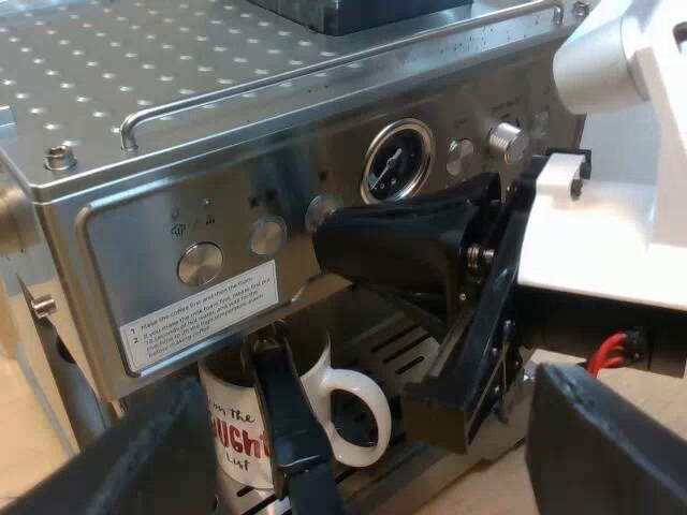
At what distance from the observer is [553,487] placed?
0.108 metres

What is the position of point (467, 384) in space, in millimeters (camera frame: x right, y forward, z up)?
(32, 184, -31)

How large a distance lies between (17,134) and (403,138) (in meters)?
0.157

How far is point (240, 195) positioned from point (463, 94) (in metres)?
0.123

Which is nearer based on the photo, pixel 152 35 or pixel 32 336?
pixel 152 35

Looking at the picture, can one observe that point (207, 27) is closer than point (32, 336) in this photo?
Yes

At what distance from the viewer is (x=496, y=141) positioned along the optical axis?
336 mm

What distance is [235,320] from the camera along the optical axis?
28.3 centimetres

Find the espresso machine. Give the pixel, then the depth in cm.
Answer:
(161, 140), 22.7 cm

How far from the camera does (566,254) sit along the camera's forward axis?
0.664 feet

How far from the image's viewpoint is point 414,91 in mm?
286

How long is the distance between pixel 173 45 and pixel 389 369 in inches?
11.61

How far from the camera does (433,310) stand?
0.245m

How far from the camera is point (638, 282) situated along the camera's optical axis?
0.192 metres

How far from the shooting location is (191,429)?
4.19 inches

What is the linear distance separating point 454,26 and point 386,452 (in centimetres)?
28.0

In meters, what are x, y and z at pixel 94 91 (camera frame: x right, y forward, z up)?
(-0.103, 0.263, 0.073)

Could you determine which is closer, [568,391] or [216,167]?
[568,391]

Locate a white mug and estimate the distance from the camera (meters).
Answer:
[238,427], 0.388 meters

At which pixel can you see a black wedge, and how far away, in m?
[324, 238], 0.266 m
